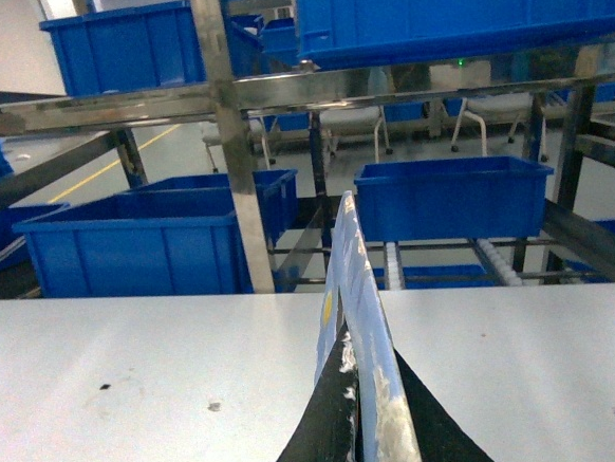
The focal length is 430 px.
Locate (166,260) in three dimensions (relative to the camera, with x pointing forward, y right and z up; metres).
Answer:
(0.825, -0.272, -0.058)

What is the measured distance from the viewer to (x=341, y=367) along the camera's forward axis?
77 millimetres

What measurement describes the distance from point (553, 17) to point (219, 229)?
59.1 centimetres

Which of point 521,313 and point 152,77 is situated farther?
point 152,77

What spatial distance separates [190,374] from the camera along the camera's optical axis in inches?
22.96

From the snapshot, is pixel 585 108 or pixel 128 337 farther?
pixel 585 108

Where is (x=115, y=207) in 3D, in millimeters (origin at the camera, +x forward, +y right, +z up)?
(1179, -527, 64)

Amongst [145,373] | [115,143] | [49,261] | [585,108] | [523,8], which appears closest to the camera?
[523,8]

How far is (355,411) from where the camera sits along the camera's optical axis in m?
0.073

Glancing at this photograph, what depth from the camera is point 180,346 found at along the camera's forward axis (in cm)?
64.0

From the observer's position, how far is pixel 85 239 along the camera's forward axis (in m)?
0.847

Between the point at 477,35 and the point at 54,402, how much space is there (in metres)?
0.718

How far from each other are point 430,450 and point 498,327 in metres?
0.591

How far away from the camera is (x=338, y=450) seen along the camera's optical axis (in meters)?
0.063

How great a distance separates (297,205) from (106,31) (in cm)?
71.0

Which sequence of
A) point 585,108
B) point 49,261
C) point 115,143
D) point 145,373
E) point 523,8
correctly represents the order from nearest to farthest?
point 523,8 < point 145,373 < point 49,261 < point 585,108 < point 115,143

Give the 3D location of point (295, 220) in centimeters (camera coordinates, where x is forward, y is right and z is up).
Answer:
(135.1, -3.8, 3.3)

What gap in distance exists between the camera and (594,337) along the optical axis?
1.787 feet

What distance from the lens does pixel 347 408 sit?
6.8 cm

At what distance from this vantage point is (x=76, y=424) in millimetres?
530

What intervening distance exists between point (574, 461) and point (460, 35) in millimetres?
481

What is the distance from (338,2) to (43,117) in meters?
0.491

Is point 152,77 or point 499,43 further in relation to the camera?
point 152,77
